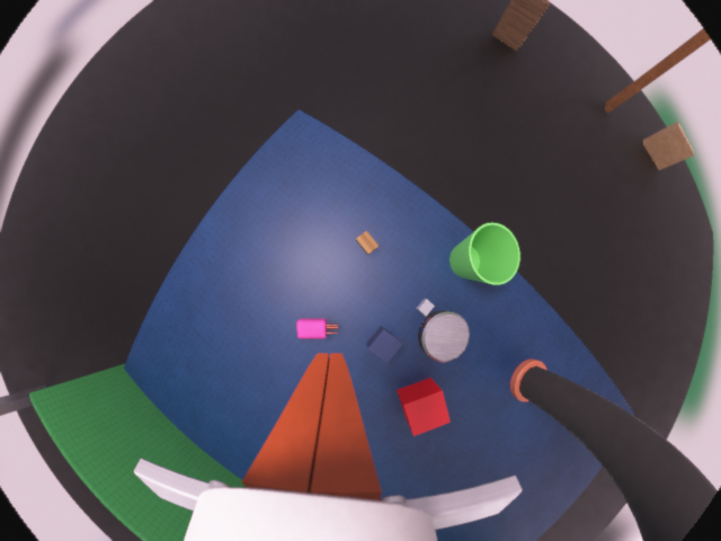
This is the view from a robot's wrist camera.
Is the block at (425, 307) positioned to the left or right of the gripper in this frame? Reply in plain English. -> Horizontally, the block at (425, 307) is offset from the gripper to the right.
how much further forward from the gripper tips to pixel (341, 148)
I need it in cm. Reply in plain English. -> The forward distance from the fingertips along the approach axis to pixel (341, 148) is 40.6 cm.
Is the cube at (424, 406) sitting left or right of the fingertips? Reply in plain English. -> The lateral correction needed for the cube at (424, 406) is to the right.
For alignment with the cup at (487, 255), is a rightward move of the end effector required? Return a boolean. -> True
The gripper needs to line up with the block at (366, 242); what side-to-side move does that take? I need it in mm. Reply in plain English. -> With respect to the gripper tips, the lateral displacement of the block at (366, 242) is 33 mm right.
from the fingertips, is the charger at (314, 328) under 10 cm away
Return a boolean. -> False
